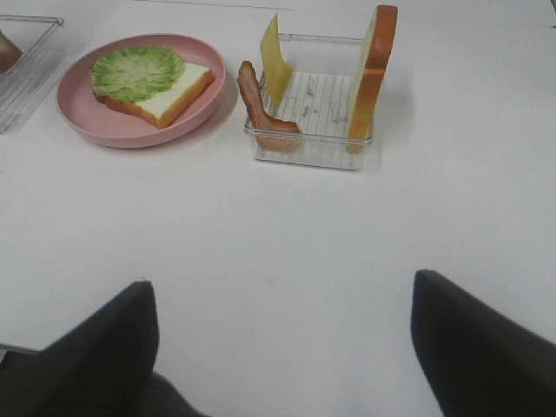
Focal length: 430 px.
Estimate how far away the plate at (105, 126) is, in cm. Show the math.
Real size ≈ 19.8 cm
Opposite edges: (57, 104), (224, 78)
Size in pixels = √((224 - 57)² + (104 - 78)²) = 169 px
Depth = focal length × real size / size in pixels = 430 × 19.8 / 169 = 50.4 cm
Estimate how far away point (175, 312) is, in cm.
37.1
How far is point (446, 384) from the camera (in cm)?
10.2
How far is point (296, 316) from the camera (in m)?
0.365
